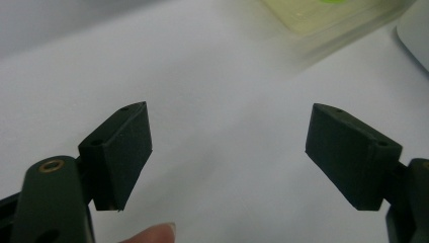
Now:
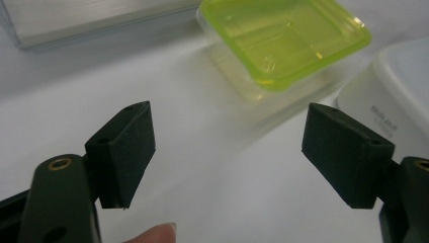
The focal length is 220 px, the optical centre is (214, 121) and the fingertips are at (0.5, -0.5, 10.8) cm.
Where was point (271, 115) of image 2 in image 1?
[322, 45]
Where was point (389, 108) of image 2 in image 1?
out of view
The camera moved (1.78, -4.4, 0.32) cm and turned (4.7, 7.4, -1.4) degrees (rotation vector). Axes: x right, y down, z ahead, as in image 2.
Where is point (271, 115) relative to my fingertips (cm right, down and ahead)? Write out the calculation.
Same point in image 1: (322, 45)
Lens distortion: small
With the camera's turn undone = (322, 45) rotated by (-4.7, -7.4, 1.4) degrees = (288, 70)
Disparity in y = 70 - 115 = -45 px
Pixels from centre = 70 - 121 = -51 px
Depth = (focal length × move down - pixels from centre × move ahead) / disparity = (220 × (-4.4) - (-51) × 0.32) / (-45) = (-968 - (-16.32)) / (-45) = -951.68 / (-45) = 21.1 cm
Right of the camera = (x - centre x) × depth / focal length = (271 - 214) × 21.1 / 220 = 5.5 cm
Down from the camera = (y - centre y) × depth / focal length = (115 - 121) × 21.1 / 220 = -0.6 cm
From the fingertips = (right, down, depth) - fingertips = (5.5, -0.6, 21.1) - (0.5, -0.5, 10.8) = (5.0, -0.1, 10.3) cm
Is that point where the fingertips would close? no
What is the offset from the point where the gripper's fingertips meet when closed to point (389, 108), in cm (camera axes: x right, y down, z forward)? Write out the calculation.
Same point in image 1: out of view, so can't triangulate
Depth ≈ 17.3 cm
Right of the camera = (x - centre x) × depth / focal length = (389 - 214) × 17.3 / 220 = 13.8 cm
Down from the camera = (y - centre y) × depth / focal length = (108 - 121) × 17.3 / 220 = -1.0 cm
From the fingertips = (right, down, depth) - fingertips = (13.8, -1.0, 17.3) - (0.5, -0.5, 10.8) = (13.3, -0.5, 6.5) cm
Is that point where the fingertips would close? no
